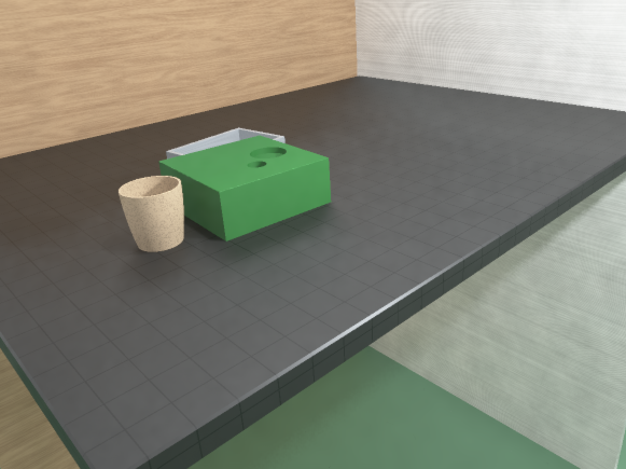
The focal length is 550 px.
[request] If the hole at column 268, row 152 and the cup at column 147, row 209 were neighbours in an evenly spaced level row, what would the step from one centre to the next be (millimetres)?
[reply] 169
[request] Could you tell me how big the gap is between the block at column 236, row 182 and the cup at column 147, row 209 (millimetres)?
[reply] 20
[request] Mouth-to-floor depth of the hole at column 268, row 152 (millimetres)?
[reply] 8
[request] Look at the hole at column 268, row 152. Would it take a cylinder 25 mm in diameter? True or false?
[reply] true
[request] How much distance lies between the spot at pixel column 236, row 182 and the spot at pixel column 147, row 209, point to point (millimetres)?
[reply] 100
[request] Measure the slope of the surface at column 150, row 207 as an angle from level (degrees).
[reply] 87
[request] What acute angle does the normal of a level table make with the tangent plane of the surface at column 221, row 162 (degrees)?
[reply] 90
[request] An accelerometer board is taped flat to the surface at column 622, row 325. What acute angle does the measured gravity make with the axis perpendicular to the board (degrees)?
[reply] 90
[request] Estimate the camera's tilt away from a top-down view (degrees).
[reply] 64
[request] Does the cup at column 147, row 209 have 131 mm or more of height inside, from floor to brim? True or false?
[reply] false
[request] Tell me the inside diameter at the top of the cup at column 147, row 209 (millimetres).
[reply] 61
